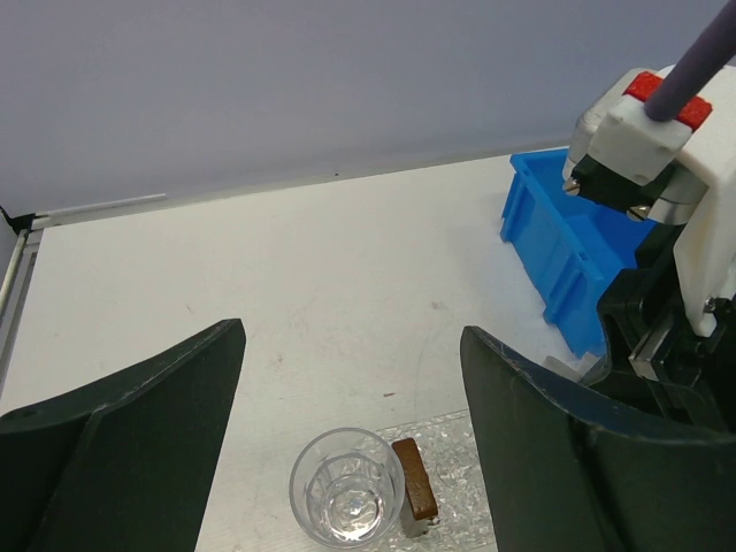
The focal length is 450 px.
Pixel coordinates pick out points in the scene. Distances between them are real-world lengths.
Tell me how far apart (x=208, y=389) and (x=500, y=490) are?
0.077 meters

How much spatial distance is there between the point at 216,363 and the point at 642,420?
0.331 ft

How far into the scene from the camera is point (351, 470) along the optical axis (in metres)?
0.409

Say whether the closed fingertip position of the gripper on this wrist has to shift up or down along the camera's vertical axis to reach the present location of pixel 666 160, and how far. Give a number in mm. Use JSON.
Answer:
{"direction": "up", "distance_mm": 47}

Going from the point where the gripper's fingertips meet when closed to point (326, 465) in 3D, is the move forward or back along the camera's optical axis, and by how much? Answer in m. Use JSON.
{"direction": "forward", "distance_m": 0.229}

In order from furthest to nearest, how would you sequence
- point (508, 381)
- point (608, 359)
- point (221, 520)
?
1. point (221, 520)
2. point (608, 359)
3. point (508, 381)

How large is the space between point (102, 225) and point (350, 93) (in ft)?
1.268

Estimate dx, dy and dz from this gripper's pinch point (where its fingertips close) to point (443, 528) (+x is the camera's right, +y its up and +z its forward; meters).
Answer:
(0.072, -0.197, 0.238)

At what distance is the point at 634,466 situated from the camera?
0.170 ft

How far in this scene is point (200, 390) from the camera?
0.374ft

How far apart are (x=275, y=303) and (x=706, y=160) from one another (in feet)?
1.549

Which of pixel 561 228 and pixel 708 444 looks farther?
pixel 561 228

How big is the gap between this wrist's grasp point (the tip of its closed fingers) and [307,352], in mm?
359

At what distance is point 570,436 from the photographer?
68 mm

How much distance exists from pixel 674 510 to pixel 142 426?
85 millimetres

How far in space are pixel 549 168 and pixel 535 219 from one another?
0.080 metres

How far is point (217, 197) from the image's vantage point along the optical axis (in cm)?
66.2

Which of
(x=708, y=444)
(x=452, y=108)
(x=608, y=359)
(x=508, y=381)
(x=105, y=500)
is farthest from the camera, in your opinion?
(x=452, y=108)

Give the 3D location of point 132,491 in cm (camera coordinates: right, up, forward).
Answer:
(-4.3, -3.9, 8.2)

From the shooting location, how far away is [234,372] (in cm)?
14.1

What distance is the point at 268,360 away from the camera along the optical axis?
0.491 m

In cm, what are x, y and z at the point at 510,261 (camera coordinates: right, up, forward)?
(18.7, 2.5, 58.5)

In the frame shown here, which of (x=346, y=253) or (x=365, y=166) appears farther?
(x=365, y=166)

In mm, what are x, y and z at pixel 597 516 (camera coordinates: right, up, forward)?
(32, -33, 62)

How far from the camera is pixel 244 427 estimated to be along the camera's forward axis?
17.50 inches

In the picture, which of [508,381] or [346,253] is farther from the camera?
[346,253]

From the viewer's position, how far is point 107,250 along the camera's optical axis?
0.591 m
